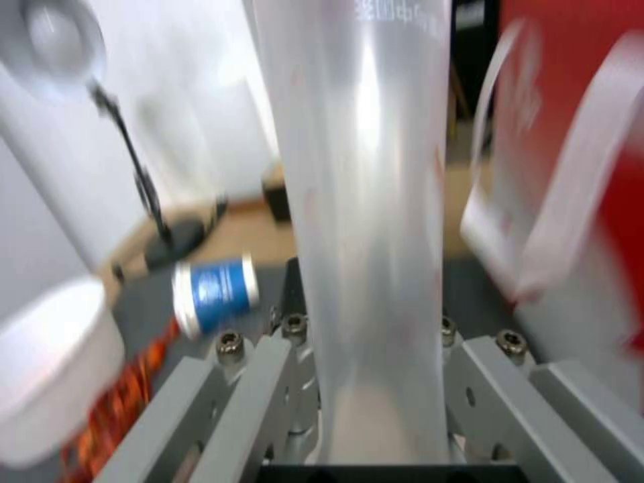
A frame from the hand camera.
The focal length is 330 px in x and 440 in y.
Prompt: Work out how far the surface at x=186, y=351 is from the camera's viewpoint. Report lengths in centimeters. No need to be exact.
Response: 51cm

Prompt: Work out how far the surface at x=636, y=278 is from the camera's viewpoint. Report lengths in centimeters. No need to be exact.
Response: 19cm

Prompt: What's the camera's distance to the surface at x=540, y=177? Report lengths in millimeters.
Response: 261mm

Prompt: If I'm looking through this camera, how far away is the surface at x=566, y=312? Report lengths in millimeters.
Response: 266mm

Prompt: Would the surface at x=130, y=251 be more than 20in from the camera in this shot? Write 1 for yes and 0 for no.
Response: 1

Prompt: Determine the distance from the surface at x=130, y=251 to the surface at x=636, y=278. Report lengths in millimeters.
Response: 931mm

